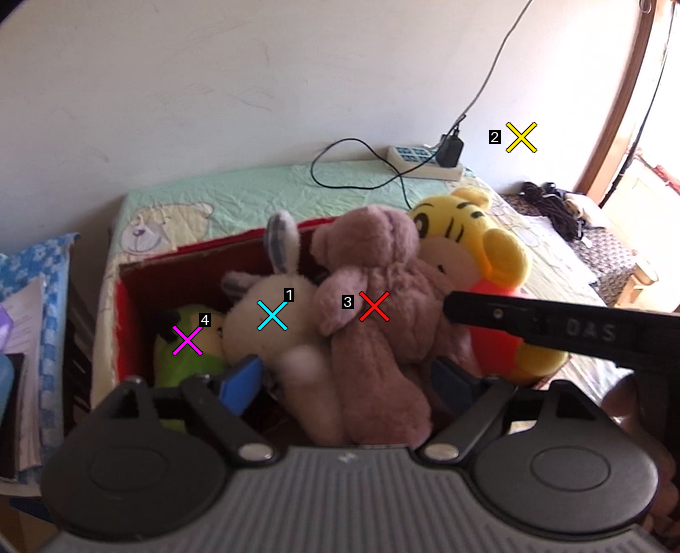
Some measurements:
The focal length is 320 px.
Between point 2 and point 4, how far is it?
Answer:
1.019 meters
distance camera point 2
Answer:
0.806 meters
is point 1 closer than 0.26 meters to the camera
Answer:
Yes
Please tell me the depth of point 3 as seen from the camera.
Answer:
0.171 meters
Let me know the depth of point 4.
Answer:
0.188 meters
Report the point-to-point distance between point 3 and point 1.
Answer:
0.059 meters
